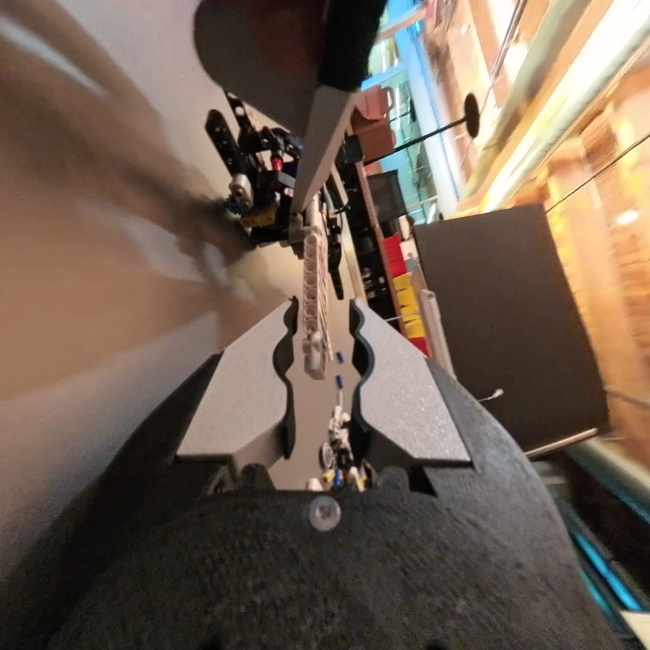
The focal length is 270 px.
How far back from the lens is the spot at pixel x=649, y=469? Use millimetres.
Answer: around 3484 mm
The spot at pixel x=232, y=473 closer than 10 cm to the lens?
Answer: yes
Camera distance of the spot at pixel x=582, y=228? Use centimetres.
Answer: around 360.8 cm
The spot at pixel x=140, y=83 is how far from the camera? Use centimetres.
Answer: around 13.2 cm
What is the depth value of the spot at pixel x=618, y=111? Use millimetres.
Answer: around 2568 mm
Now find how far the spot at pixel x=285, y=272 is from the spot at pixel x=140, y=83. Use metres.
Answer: around 0.147 m
